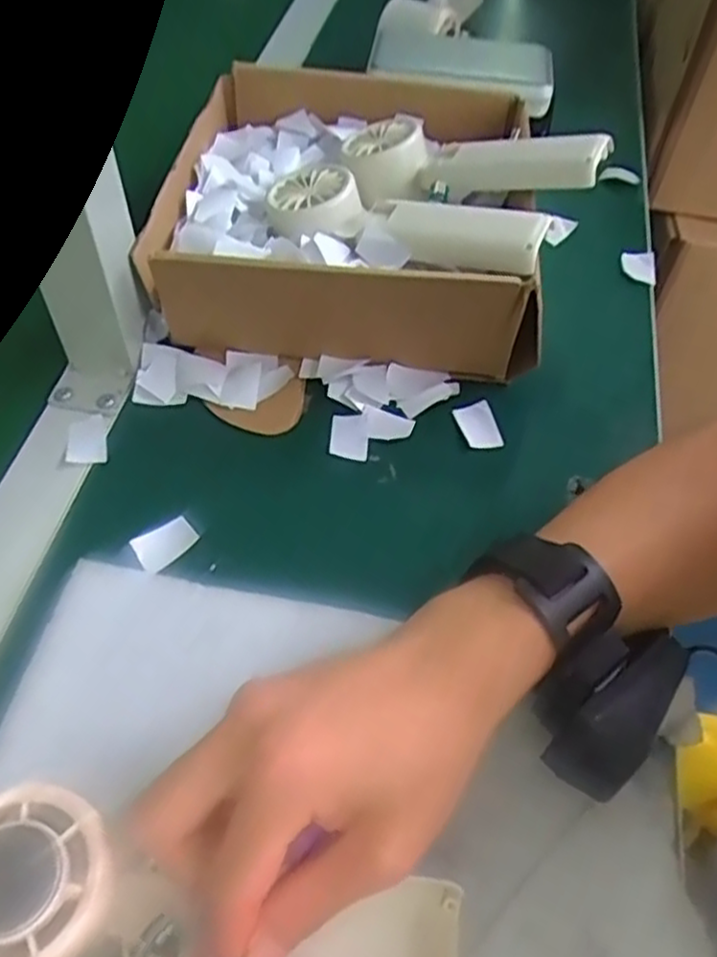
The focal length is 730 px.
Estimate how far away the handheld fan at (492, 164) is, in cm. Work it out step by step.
Endpoints: (341, 162), (612, 142)
Actual span ≈ 16.4 cm
Span in the image = √((612 - 341)² + (162 - 142)²) = 272 px
Depth = focal length × actual span / span in the image = 730 × 16.4 / 272 = 44.0 cm
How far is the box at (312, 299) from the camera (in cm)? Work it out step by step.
Endpoints: (137, 271), (541, 271)
Actual span ≈ 25.0 cm
Span in the image = 541 - 137 = 404 px
Depth = focal length × actual span / span in the image = 730 × 25.0 / 404 = 45.2 cm
